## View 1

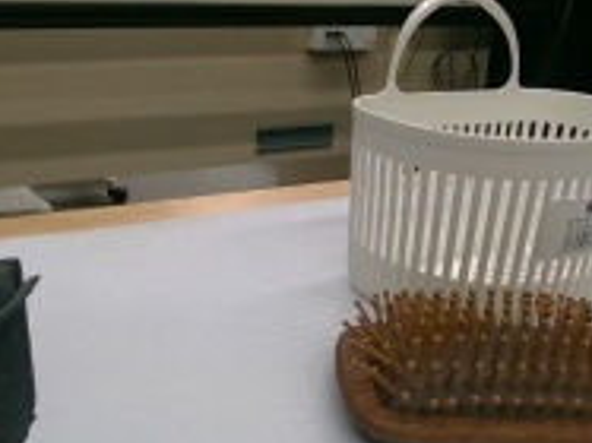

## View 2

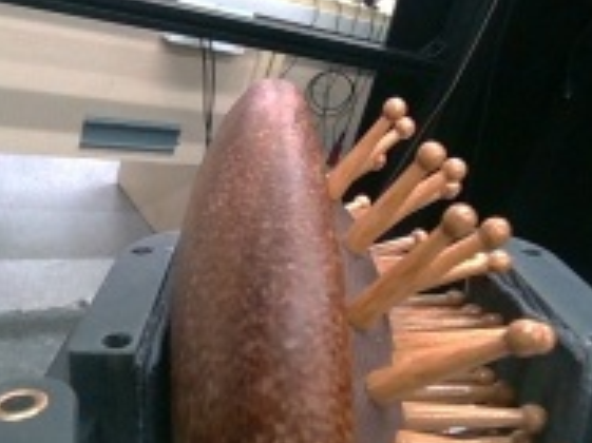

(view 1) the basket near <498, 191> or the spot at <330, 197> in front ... The basket near <498, 191>
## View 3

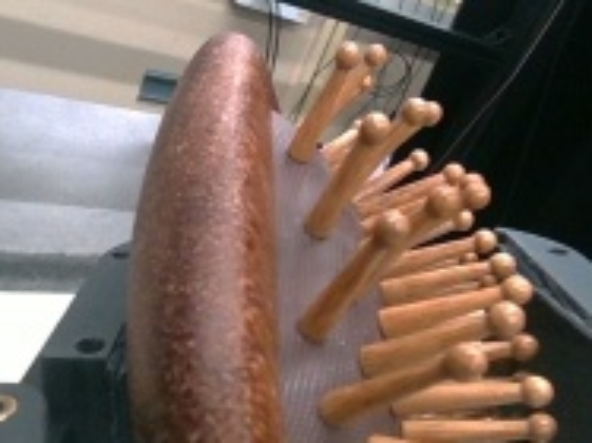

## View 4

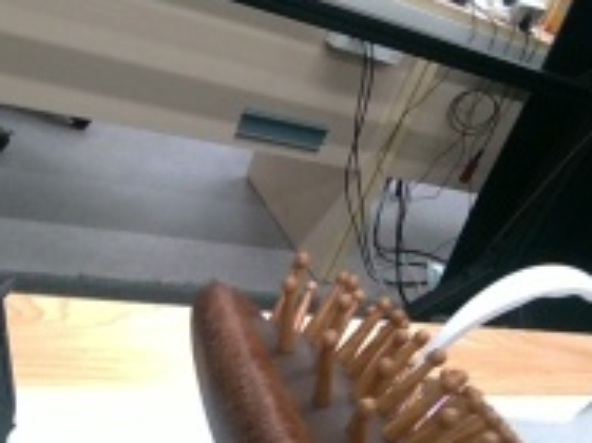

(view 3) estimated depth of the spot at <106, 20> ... 125.4 centimeters
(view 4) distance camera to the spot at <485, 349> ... 49.7 centimeters
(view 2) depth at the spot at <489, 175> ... 140.0 centimeters
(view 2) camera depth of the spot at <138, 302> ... 8.8 centimeters
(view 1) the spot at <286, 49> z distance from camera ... 157.6 centimeters
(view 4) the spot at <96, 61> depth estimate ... 126.9 centimeters
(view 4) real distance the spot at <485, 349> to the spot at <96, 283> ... 105.3 centimeters
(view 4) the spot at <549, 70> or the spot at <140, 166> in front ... The spot at <549, 70>
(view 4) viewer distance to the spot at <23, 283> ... 131.0 centimeters
